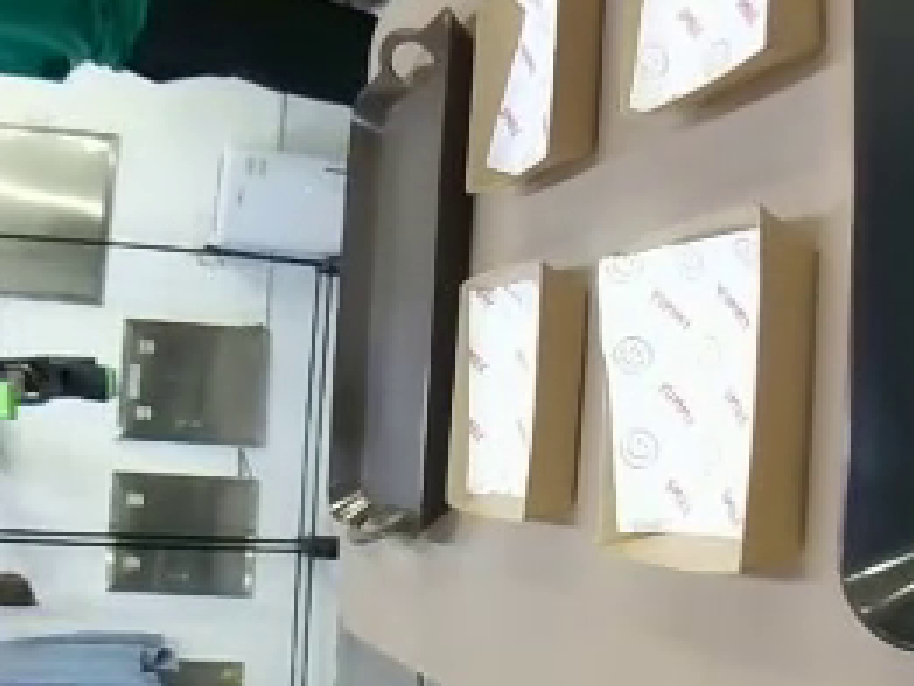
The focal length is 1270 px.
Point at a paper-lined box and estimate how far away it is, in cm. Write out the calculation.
Position in the image: (523, 327)
Edges: (510, 520), (527, 268)
Size in pixels = √((527 − 510)² + (520 − 268)²) = 253 px
True size ≈ 14.6 cm
Depth = focal length × true size / size in pixels = 1270 × 14.6 / 253 = 73.3 cm
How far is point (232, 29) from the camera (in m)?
2.707
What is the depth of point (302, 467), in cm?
436.5
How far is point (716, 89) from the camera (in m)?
0.532
